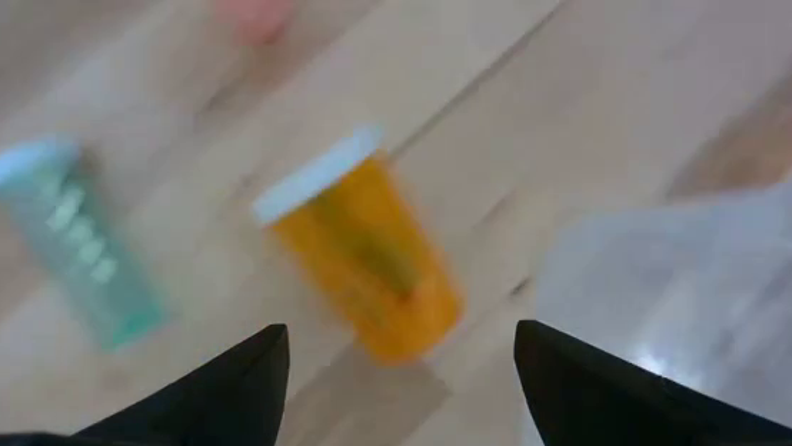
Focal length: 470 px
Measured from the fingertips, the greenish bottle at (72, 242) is 11 centimeters away.
